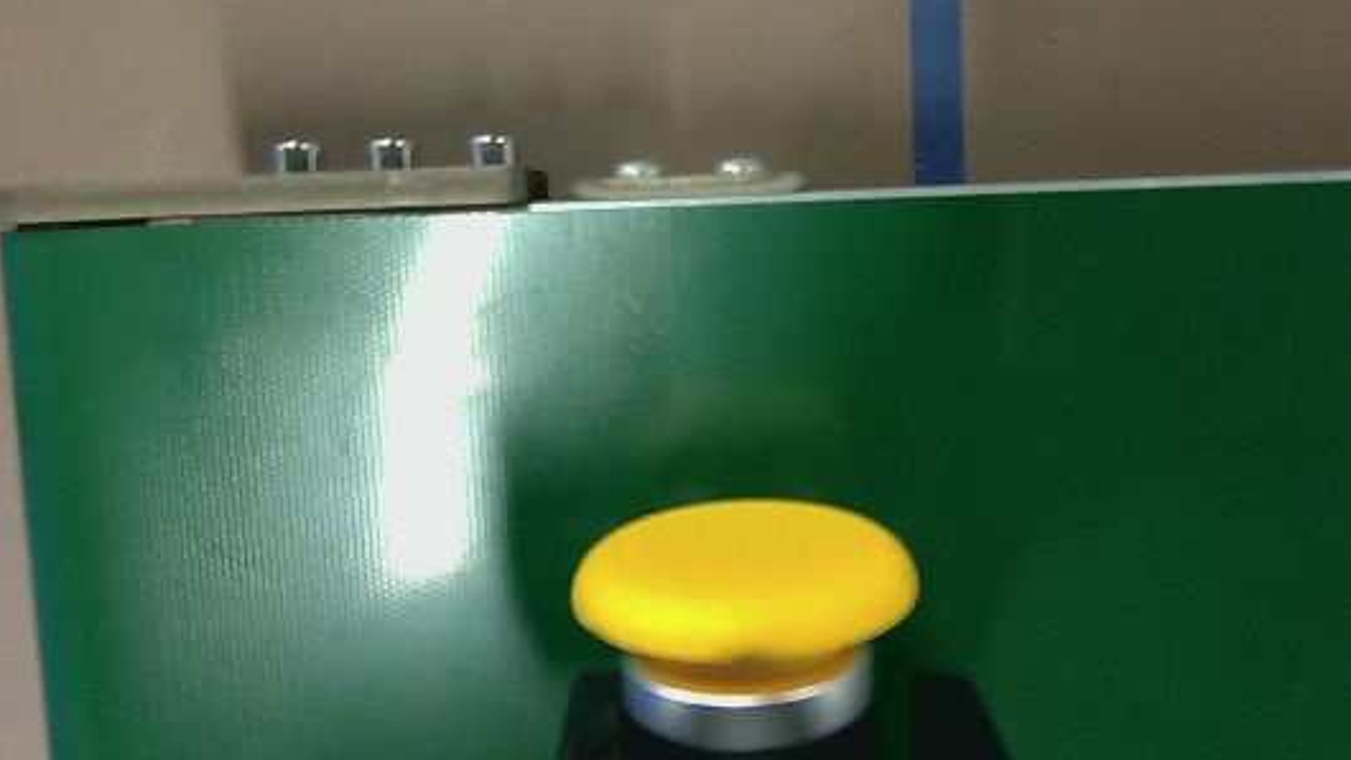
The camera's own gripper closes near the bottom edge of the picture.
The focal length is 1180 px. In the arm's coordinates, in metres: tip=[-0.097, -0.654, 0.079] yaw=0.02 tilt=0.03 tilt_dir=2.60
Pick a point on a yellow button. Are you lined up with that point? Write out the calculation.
Yellow button: pixel (745, 585)
Where the gripper would land: (789, 741)
Offset right in the image ≈ -0.005 m
Offset up in the image ≈ 0.026 m
Image right, in the arm's axes = (cos(yaw), sin(yaw)) = (cos(0.02), sin(0.02)) = (1.000, 0.020)
Image up, in the arm's axes = (-sin(yaw), cos(yaw)) = (-0.020, 1.000)
Move = offset right * image right + offset up * image up = -0.005 * (1.000, 0.020) + 0.026 * (-0.020, 1.000) = (-0.006, 0.026) m
New position = tip + move = (-0.097, -0.654) + (-0.006, 0.026) = (-0.103, -0.628) m
Distance to move = sqrt((-0.006)^2 + 0.026^2) = 0.027 m
Lined up (within 0.02 m)? 0.027 >= 0.02, so no
